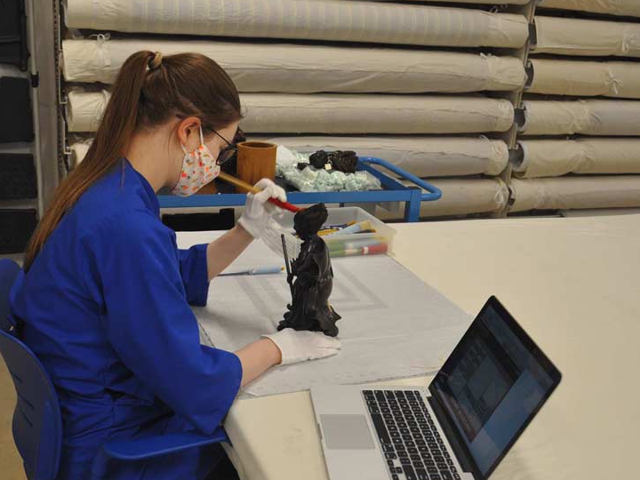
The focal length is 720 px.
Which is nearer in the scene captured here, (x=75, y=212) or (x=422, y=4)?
(x=75, y=212)

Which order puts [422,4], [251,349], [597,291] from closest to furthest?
[251,349], [597,291], [422,4]

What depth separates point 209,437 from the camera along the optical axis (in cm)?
138

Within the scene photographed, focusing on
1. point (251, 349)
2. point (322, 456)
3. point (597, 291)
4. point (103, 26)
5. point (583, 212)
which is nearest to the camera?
point (322, 456)

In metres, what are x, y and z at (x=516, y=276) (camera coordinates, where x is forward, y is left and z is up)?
(2.21, -0.60, -0.11)

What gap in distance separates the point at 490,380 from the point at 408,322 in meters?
0.52

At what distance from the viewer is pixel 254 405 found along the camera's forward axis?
1.42 meters

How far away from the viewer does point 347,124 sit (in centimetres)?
372

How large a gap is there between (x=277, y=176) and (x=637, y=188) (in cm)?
265

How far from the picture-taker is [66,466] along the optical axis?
1.45 meters

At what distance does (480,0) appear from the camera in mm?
3811

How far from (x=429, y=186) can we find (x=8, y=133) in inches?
75.9

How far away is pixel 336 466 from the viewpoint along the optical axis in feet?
4.10

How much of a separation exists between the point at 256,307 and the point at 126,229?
58cm

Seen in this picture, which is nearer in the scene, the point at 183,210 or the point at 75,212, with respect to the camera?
the point at 75,212

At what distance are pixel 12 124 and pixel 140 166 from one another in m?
2.07

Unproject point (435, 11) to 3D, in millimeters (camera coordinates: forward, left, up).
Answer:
(3706, -589, 1172)

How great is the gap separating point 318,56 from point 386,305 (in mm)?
1946

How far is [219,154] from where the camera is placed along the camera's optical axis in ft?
5.59

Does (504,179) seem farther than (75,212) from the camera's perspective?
Yes

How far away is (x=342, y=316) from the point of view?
1.84m

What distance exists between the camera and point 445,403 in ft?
4.68

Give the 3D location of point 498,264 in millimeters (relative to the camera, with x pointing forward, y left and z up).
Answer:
(2306, -568, -78)
